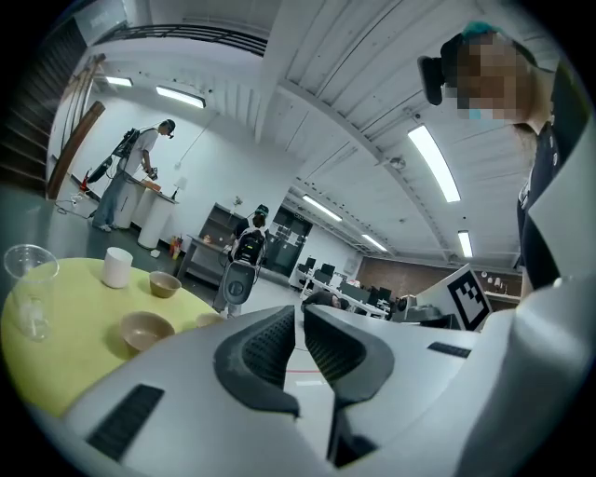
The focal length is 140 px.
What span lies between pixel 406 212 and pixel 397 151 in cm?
158.0

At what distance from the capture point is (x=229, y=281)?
4.488ft

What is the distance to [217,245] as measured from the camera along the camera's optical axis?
79.50 inches

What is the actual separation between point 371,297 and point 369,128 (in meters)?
3.429

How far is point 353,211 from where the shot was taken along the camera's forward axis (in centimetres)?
360.1

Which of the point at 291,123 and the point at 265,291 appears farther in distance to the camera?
the point at 265,291

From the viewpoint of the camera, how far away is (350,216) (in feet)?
12.459

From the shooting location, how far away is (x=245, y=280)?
1.427m

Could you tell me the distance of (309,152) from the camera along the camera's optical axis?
228.3cm

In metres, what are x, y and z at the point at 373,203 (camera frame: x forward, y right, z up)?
(2.873, 1.697, 0.790)

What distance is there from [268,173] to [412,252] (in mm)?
4896

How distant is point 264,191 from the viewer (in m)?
2.302

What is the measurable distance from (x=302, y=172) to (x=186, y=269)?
2886mm

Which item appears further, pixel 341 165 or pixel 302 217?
pixel 302 217

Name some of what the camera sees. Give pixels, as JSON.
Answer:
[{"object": "bowls", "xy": [146, 330]}]

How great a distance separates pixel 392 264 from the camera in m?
4.469

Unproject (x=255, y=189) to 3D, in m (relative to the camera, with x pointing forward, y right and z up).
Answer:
(2.244, -0.708, 0.830)

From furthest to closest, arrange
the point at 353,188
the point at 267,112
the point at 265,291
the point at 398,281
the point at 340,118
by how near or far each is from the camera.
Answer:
the point at 398,281
the point at 265,291
the point at 353,188
the point at 267,112
the point at 340,118
